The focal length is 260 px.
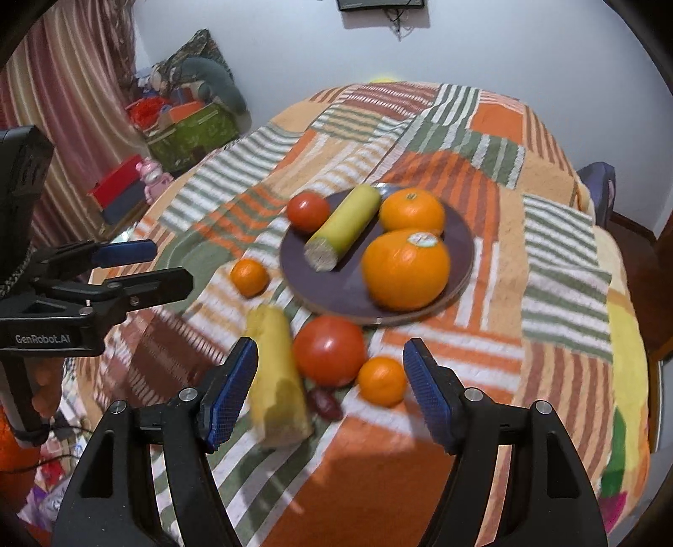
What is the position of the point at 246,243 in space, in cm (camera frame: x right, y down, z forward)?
(-10.2, -4.4, 31.0)

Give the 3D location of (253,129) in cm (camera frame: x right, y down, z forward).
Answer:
(-49.5, -98.4, 146.2)

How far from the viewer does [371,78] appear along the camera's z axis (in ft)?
3.296

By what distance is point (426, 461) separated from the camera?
0.414 ft

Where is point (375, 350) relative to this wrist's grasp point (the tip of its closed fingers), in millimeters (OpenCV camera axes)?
(34, 17, 58)

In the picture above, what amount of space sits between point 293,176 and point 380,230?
7.16 inches

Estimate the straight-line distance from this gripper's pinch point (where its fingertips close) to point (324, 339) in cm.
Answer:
3.3

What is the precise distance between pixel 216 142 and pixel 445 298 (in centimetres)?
160.8

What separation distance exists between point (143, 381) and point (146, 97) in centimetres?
191.2

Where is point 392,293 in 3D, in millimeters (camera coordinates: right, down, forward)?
(44, 10, 178)

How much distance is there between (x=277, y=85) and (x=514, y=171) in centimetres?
140.3

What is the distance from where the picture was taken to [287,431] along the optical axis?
133 mm

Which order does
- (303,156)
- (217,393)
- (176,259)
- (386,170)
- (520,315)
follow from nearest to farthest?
(217,393) → (520,315) → (176,259) → (386,170) → (303,156)

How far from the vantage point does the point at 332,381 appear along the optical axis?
0.522 feet

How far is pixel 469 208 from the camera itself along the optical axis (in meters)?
0.266

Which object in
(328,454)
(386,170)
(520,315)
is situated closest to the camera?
(328,454)

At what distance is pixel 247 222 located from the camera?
0.331 meters

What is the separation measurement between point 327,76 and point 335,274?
4.396 ft

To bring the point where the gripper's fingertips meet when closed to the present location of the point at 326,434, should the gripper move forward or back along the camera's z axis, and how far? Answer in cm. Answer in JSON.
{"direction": "forward", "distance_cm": 2.0}

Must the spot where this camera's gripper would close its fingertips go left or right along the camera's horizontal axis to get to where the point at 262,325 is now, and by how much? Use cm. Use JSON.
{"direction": "left", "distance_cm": 5.0}

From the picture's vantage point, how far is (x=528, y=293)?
19.0cm

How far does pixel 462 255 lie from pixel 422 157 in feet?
0.646

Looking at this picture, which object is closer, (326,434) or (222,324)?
(326,434)

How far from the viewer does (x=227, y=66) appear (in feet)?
3.582

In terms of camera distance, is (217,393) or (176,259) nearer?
(217,393)

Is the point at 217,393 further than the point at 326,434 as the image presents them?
No

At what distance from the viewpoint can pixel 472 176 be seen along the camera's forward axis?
32.6cm
